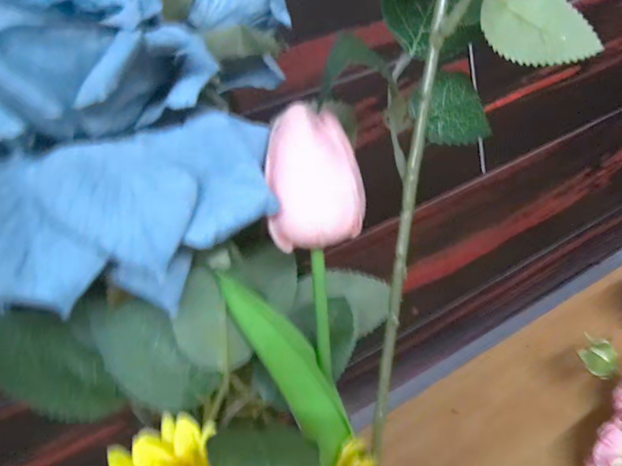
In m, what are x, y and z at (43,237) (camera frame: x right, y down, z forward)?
(-0.063, 0.003, 0.160)

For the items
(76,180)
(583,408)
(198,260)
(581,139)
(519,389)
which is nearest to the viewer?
(76,180)

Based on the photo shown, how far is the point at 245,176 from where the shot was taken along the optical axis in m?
0.17

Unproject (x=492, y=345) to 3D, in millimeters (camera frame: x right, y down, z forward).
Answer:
(178, 104, 490)

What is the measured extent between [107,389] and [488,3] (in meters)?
0.18

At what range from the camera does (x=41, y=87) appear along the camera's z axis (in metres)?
0.15

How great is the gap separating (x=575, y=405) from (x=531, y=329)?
101 millimetres

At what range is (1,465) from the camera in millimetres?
411

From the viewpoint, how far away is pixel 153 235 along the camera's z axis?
0.521 feet

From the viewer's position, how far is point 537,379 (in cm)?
43.7

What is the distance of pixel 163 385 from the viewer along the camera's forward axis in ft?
0.60

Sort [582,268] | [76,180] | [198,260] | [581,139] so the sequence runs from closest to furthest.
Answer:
1. [76,180]
2. [198,260]
3. [581,139]
4. [582,268]

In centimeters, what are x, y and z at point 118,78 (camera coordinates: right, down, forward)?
(-4.4, -3.4, 15.6)

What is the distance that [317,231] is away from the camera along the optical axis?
180 millimetres

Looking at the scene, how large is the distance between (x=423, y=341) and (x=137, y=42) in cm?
40.1

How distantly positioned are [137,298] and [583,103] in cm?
44.3

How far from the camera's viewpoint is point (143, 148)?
16.9 cm

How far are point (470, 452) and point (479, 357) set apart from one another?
0.10m

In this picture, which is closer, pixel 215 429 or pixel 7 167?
pixel 7 167

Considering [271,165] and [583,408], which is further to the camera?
[583,408]

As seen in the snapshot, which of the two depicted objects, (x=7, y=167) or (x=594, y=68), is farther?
(x=594, y=68)

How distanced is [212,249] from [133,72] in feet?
0.17

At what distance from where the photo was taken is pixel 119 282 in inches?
6.72
